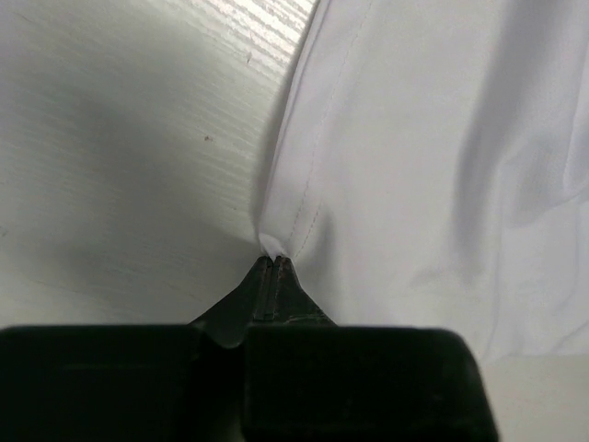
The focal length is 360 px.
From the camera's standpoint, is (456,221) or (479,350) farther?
(479,350)

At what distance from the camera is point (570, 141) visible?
157 mm

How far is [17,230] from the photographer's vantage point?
12.0 cm

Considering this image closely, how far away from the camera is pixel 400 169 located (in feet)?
0.484

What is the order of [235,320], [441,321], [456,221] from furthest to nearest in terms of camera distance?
[441,321] → [456,221] → [235,320]

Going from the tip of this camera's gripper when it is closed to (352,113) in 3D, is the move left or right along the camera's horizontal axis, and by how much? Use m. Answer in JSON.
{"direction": "right", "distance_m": 0.029}

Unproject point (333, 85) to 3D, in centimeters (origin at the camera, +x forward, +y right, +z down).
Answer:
(12.5, 1.6, -4.8)

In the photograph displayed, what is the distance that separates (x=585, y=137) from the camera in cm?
15.9

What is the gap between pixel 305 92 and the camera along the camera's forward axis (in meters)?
0.124

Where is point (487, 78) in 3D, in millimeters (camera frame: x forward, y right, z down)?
(138, 77, -56)

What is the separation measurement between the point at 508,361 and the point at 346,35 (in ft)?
0.736

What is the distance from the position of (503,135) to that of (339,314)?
10.6 cm

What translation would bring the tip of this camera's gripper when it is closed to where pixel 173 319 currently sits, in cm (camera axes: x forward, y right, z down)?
(0.2, -4.3, 2.3)

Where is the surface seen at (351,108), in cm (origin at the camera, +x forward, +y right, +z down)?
(13.1, 2.3, -4.2)

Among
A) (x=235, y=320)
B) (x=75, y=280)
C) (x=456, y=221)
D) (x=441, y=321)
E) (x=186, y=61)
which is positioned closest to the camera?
(x=235, y=320)

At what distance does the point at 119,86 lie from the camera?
0.109 metres

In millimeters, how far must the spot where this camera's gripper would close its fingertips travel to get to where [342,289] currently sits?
37

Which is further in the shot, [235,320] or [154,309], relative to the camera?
[154,309]

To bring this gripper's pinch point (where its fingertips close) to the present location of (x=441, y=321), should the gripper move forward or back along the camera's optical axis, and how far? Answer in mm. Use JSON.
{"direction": "forward", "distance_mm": 45}

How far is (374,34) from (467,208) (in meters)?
0.088

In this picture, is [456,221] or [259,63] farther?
[456,221]

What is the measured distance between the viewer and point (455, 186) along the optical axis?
0.515ft

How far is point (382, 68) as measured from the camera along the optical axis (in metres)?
0.127

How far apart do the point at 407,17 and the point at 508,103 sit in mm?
57

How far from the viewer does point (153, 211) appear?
0.129 m

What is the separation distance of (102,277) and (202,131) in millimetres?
67

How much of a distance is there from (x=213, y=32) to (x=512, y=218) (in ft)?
0.509
